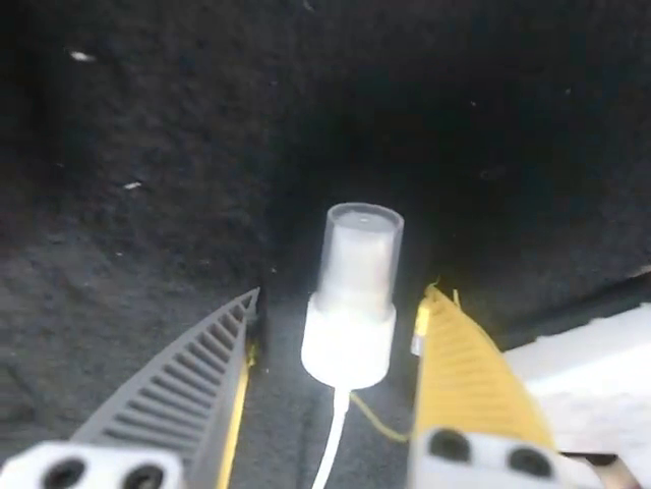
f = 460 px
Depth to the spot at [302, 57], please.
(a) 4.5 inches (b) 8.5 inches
(a) 4.5 inches
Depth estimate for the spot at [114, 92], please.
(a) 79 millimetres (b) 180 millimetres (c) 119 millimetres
(c) 119 millimetres
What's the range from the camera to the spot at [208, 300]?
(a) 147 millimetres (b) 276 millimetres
(a) 147 millimetres
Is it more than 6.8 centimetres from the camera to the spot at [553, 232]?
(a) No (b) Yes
(b) Yes
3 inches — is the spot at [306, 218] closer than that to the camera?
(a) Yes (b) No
(b) No
